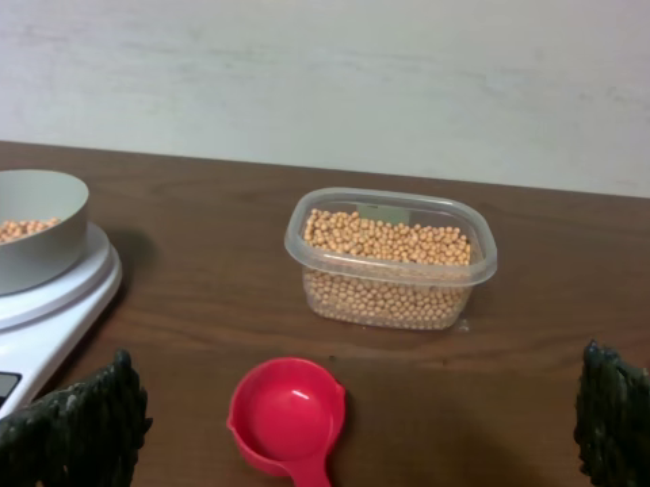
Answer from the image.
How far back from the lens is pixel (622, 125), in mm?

Roughly 560 mm.

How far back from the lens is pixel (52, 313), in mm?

Roughly 315 mm.

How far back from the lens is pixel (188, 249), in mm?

Roughly 433 mm.

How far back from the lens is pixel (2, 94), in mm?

Roughly 597 mm.

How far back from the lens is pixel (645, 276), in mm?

Roughly 425 mm.

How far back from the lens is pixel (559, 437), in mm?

Roughly 267 mm.

